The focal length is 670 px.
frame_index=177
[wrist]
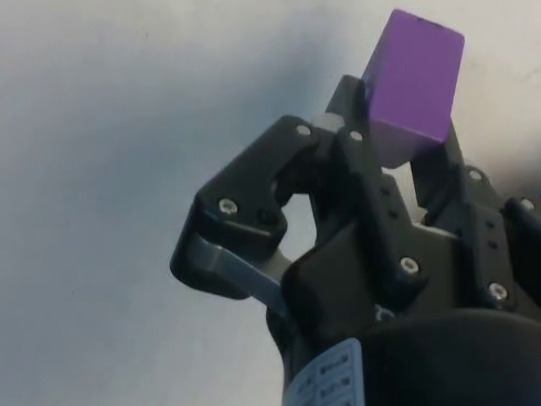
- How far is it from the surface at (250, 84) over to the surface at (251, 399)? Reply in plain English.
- Close to 21.5cm.
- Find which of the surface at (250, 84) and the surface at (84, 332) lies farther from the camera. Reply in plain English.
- The surface at (84, 332) is the farther one.
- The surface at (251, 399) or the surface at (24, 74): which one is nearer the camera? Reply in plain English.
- The surface at (24, 74).
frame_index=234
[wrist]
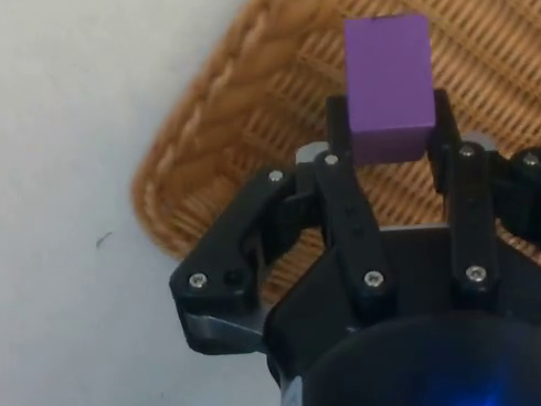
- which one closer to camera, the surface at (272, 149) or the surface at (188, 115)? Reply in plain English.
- The surface at (188, 115), by the look of it.
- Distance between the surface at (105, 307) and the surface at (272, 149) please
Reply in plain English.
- It comes to 16.2cm.
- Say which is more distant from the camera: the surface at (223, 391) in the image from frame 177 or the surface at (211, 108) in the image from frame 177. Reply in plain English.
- The surface at (223, 391) in the image from frame 177, I'd say.
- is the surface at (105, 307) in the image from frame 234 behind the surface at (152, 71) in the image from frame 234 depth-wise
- Yes.
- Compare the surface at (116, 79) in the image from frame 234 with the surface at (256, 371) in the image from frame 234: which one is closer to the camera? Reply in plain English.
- The surface at (116, 79) in the image from frame 234 is closest.
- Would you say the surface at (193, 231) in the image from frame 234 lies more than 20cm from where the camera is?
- Yes.
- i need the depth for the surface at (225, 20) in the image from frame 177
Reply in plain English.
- Its depth is about 31.0cm.
